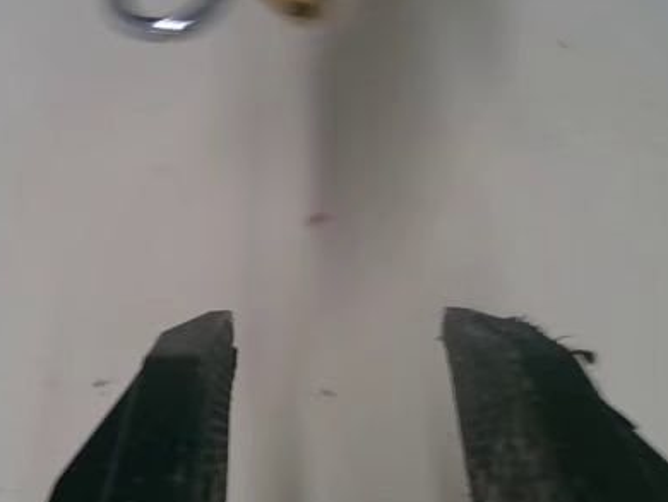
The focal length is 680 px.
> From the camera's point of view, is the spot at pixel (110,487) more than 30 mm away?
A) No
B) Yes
B
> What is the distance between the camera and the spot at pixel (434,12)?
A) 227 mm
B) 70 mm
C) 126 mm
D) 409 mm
A
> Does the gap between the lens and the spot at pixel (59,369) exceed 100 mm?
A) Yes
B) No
A
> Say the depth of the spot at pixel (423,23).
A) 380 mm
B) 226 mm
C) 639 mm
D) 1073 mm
B
